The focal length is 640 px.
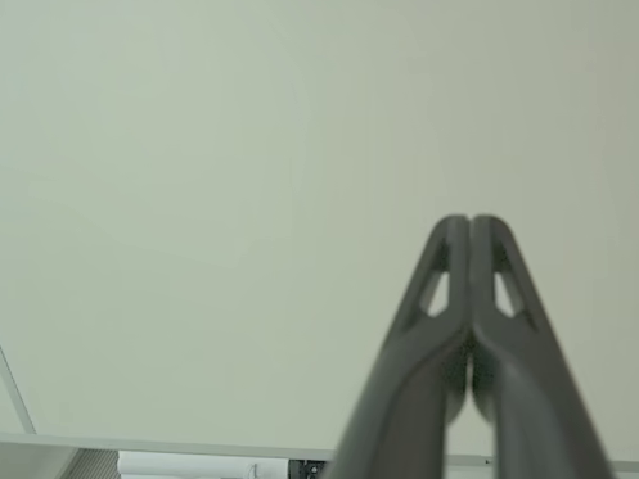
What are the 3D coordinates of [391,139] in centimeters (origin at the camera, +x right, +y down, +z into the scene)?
(8.2, -11.6, 72.6)

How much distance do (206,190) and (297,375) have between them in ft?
0.99

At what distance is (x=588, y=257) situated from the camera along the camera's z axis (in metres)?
0.74

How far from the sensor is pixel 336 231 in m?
0.81

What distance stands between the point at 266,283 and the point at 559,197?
1.302ft

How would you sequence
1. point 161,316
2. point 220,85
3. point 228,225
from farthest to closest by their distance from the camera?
point 161,316, point 228,225, point 220,85

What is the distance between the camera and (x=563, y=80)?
0.64 metres

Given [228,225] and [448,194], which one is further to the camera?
[228,225]

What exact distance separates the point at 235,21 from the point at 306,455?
66.0 cm

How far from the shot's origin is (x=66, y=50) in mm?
763

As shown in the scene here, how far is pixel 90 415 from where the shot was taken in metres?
1.07

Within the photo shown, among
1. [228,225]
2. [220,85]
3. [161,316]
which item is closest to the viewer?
[220,85]

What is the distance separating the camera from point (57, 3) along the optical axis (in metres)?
0.73

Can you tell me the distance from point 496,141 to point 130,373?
0.64m

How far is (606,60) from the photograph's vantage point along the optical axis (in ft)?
2.03

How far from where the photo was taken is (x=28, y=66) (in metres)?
0.78

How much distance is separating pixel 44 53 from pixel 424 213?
1.512 ft

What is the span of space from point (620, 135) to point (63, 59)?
0.63 metres

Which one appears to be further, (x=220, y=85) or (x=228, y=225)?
(x=228, y=225)

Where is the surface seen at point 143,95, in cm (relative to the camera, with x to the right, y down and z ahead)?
(-19.5, -16.5, 77.0)

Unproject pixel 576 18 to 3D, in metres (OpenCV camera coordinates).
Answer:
(0.263, -0.232, 0.605)

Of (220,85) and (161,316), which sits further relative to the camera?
(161,316)

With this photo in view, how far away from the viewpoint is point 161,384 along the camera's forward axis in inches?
39.70
